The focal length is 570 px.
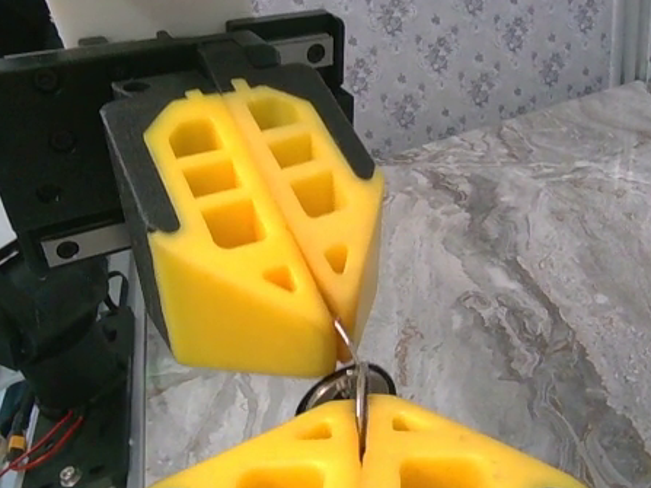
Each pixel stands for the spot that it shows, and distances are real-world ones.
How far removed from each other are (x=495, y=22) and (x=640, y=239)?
0.394 metres

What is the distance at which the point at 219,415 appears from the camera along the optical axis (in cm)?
43.1

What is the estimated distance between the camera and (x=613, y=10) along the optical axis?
78.0cm

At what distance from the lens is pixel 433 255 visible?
53.7cm

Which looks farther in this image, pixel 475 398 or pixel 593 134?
pixel 593 134

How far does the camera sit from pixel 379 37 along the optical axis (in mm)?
714

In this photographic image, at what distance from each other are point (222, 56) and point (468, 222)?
46.7 centimetres

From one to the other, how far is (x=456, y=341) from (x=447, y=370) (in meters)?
0.030

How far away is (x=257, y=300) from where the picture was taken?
102 mm

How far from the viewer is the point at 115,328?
0.528 meters

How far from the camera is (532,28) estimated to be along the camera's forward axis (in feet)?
2.500

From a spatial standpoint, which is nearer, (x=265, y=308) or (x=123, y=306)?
(x=265, y=308)

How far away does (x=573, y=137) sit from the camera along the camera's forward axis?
674 millimetres

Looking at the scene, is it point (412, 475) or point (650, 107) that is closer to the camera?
point (412, 475)

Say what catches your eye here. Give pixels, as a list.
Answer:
- key [341,382]

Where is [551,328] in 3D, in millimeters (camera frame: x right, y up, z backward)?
(173, -65, -430)

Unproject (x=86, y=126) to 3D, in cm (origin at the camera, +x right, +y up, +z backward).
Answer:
(-5.8, 2.9, -14.0)

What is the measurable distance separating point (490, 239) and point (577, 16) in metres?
0.441
